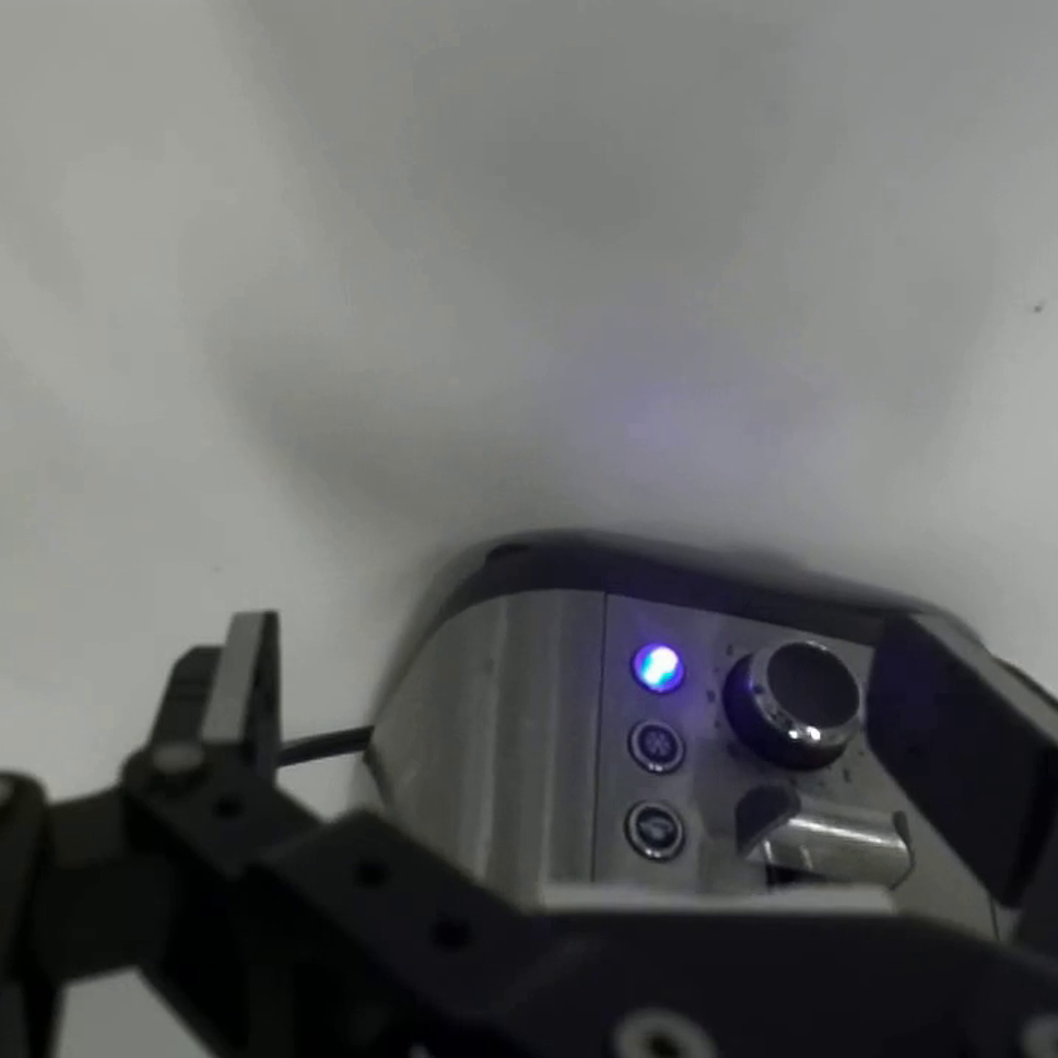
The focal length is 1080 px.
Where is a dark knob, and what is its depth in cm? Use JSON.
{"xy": [794, 695], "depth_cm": 21.8}
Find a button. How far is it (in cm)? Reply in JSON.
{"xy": [656, 832], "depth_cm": 21.3}
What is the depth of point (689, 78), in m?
0.177
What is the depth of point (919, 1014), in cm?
8.5
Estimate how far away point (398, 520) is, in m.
0.270
